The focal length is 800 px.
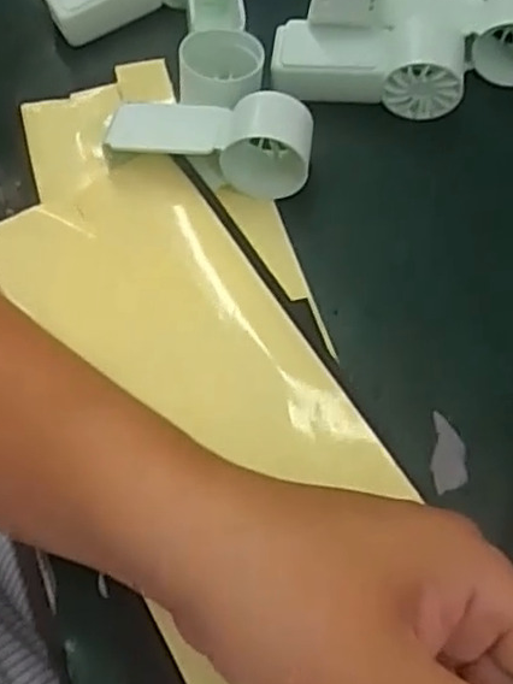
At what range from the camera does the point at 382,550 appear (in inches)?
8.55

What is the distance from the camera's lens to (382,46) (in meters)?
0.373

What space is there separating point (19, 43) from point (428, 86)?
0.219 m

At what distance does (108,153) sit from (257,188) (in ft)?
0.228

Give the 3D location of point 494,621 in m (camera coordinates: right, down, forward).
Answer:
(0.064, 0.075, 0.223)

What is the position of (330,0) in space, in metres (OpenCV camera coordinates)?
(0.035, -0.163, 0.368)

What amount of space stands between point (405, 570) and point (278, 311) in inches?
5.63

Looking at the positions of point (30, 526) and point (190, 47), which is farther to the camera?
point (190, 47)

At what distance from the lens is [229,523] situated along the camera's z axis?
223 millimetres

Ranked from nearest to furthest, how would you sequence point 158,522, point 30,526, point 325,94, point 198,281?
point 158,522, point 30,526, point 198,281, point 325,94

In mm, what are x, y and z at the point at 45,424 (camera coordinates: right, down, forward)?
(-62, 24, 237)

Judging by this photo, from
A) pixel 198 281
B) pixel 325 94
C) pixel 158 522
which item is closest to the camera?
pixel 158 522

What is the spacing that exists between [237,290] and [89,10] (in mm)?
176

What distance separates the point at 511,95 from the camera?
0.399 m

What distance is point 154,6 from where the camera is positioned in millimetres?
414

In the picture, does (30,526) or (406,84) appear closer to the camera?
(30,526)

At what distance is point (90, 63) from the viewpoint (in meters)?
0.406

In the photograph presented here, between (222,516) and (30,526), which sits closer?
(222,516)

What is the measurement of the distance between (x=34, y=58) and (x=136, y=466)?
27.2 cm

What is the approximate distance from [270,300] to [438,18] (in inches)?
6.61

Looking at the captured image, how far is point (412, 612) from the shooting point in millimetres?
206

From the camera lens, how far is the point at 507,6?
38.6 centimetres

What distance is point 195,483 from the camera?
0.767 ft
